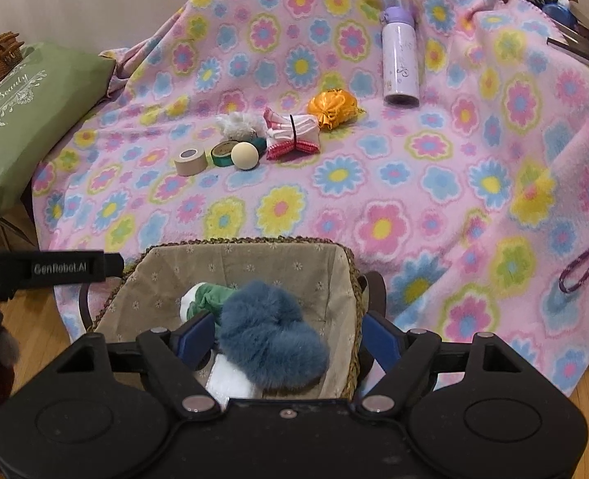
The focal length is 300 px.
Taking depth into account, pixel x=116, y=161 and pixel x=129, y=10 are 394 mm apart.
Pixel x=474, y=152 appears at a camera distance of 346 mm.
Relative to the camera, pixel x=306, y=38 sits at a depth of 478 mm.
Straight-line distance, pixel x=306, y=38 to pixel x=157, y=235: 432 mm.
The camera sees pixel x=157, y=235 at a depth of 351 mm.
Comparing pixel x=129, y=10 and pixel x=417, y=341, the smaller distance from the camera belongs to pixel x=417, y=341.
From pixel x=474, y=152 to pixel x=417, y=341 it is 360 mm.
